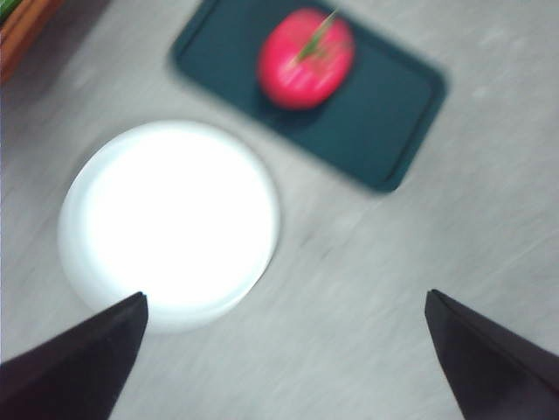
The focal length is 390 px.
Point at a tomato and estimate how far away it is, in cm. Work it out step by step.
Location: (306, 59)
Opposite edges: (275, 28), (335, 89)
Apparent span = sqrt((335 - 275)^2 + (89 - 28)^2) = 86 px
Real span ≈ 7.5 cm
Depth = focal length * real span / apparent span = 390 * 7.5 / 86 = 34.0 cm
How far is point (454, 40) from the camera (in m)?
0.446
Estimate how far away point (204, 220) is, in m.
0.377
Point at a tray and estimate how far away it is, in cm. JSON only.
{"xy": [369, 129], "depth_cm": 41.3}
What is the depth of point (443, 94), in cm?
42.8
